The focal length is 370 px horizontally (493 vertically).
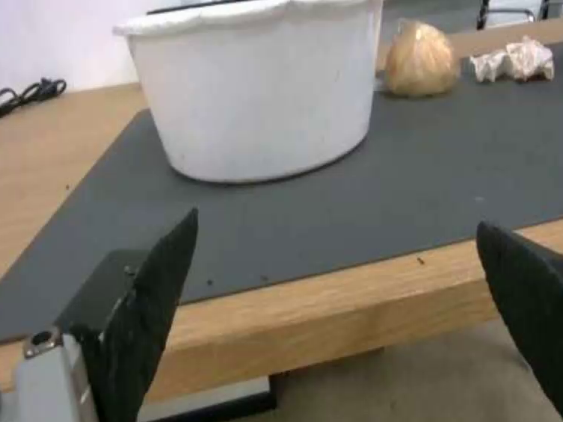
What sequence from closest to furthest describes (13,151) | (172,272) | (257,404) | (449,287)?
(172,272) < (449,287) < (13,151) < (257,404)

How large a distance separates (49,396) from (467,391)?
3.947 ft

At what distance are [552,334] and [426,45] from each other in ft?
1.199

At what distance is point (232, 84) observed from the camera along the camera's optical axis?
0.251 metres

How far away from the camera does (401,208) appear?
0.755 feet

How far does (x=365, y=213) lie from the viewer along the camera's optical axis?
9.12 inches

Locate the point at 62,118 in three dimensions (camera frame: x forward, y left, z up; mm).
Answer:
(585, 335, 106)

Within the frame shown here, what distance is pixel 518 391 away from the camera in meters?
1.012

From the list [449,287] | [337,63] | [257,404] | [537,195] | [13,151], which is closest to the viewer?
[449,287]

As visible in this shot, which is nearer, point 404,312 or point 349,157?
point 404,312

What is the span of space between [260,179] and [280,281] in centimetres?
10.6

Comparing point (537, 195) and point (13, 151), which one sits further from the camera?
point (13, 151)

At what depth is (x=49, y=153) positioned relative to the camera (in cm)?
44.0

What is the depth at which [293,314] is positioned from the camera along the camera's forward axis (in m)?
0.176

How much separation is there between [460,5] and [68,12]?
3.068 m

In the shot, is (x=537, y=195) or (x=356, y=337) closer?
(x=356, y=337)

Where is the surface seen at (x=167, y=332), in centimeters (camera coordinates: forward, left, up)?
(10.9, 3.4, -2.7)

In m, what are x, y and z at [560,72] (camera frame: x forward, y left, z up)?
(0.420, -0.337, 0.126)

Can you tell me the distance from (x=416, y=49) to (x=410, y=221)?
24.0 centimetres

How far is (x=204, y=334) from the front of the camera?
17.5cm

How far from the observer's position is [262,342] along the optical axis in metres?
0.174

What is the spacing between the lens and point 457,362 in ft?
3.680

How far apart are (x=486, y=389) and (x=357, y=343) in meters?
1.095
